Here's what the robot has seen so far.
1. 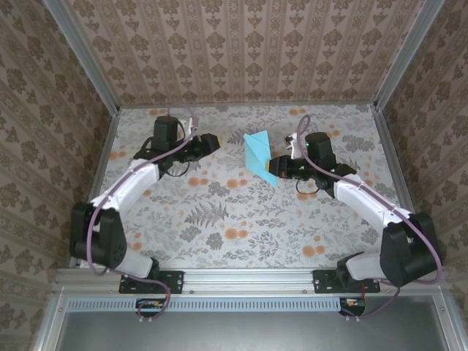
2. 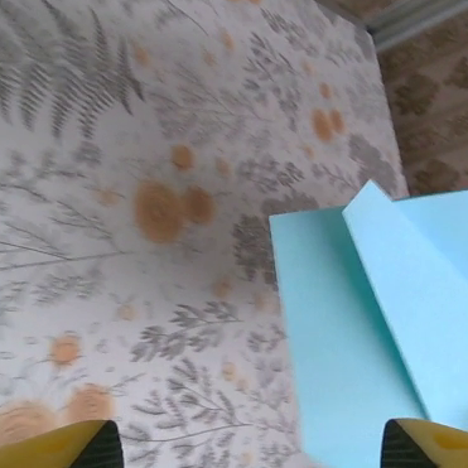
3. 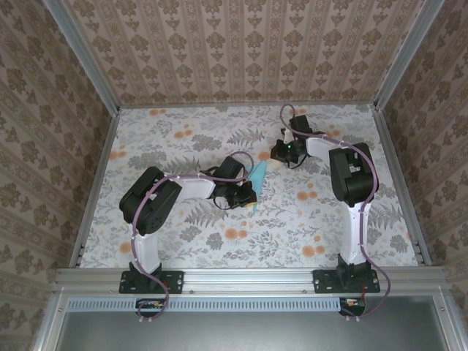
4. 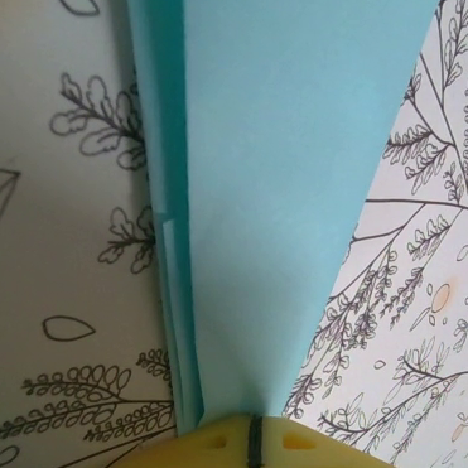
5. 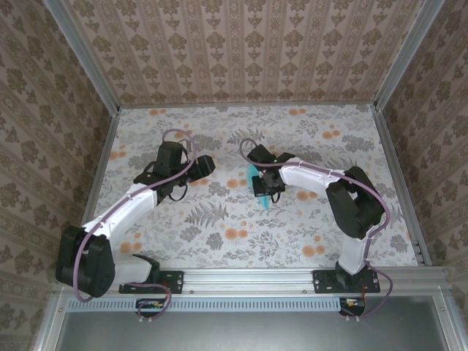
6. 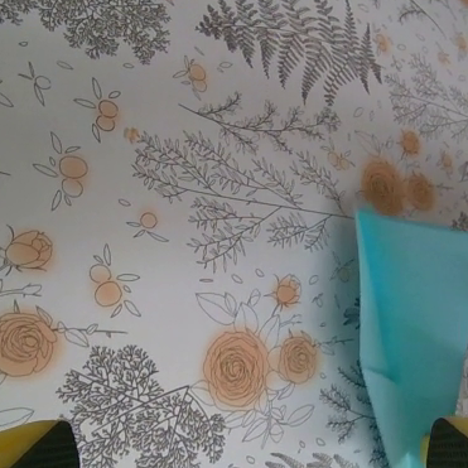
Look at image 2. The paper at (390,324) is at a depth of 194 millimetres.
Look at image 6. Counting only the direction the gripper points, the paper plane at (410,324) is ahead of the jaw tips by 182 millimetres.
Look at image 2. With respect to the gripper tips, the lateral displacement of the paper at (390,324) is 56 millimetres right.
